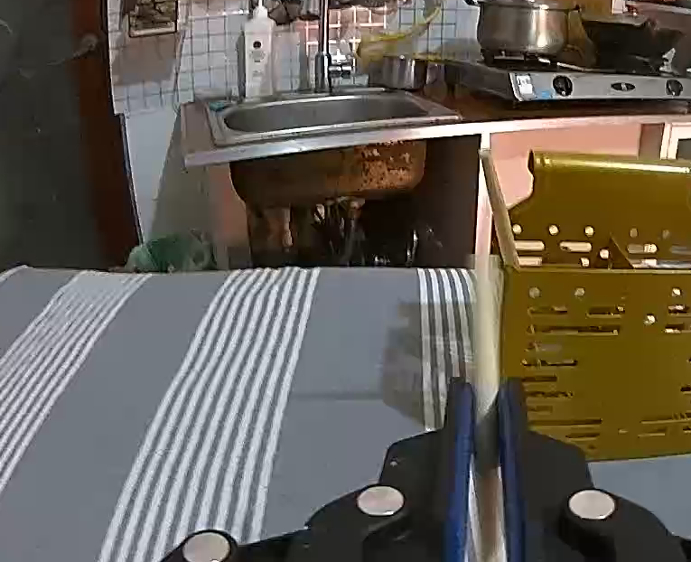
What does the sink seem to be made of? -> Shiny metal, likely stainless steel
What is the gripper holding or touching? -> It is holding a thin, pale stick-like object upright between its jaws.
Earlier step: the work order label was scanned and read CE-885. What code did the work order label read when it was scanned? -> The work order label read CE-885.
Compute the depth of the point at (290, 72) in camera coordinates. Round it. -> Approximately 5 feet
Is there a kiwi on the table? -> No, there isn't one.
